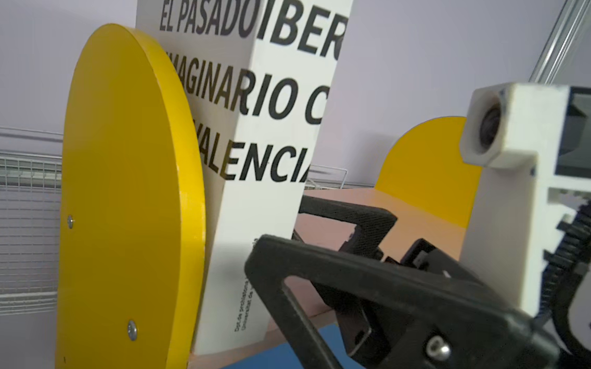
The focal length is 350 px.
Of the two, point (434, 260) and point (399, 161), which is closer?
point (434, 260)

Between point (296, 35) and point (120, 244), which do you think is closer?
point (296, 35)

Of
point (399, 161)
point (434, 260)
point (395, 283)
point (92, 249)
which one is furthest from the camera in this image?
point (399, 161)

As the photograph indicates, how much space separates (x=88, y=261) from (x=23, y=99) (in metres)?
0.284

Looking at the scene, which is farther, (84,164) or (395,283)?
(84,164)

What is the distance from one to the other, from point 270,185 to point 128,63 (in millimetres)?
93

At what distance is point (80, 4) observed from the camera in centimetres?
38.6

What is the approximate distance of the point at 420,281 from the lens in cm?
11.3

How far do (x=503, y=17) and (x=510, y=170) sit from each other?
2.300ft

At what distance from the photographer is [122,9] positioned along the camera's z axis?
1.354 ft

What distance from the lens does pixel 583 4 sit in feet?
2.618

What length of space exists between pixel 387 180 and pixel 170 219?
0.520m

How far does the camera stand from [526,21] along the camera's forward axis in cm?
77.8

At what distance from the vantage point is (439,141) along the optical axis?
57.0cm

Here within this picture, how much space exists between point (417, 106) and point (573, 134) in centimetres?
58.7

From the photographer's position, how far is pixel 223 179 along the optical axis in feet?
0.455

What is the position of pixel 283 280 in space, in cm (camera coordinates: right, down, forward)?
(-0.5, 3.2, 12.2)

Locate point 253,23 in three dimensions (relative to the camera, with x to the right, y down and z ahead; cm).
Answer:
(-1.6, -5.2, 12.7)

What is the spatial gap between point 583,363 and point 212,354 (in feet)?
0.535

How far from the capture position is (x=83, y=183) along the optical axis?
22.2 cm

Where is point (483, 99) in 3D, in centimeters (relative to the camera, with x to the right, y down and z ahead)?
(8.0, -3.4, 17.6)

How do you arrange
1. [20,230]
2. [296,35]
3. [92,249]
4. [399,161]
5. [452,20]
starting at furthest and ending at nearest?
[452,20] → [399,161] → [20,230] → [92,249] → [296,35]

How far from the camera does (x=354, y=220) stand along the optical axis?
0.220m
